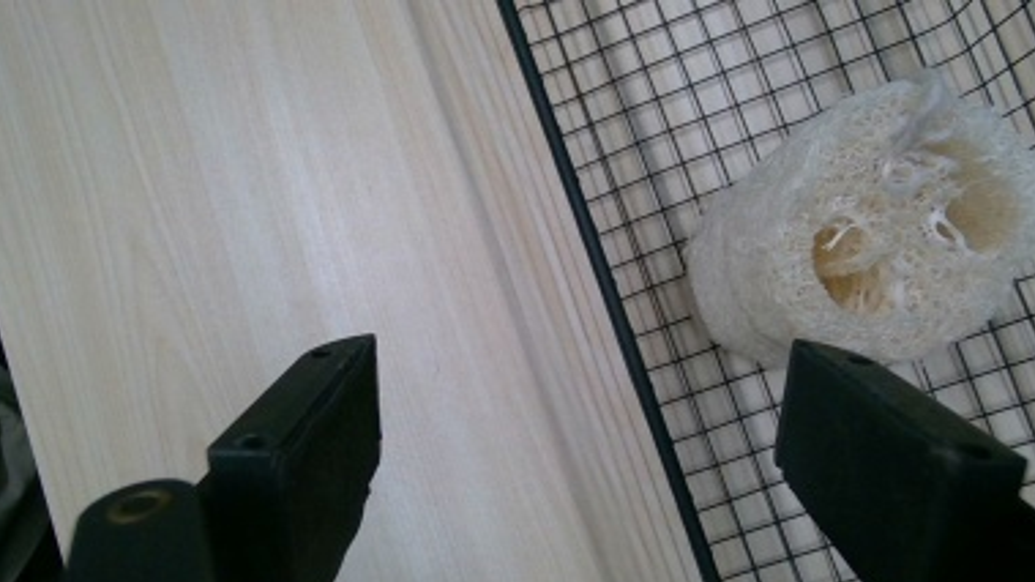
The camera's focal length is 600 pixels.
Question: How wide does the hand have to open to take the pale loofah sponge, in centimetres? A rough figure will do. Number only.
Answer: 6

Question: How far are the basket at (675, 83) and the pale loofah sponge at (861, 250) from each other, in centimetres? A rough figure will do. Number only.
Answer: 11

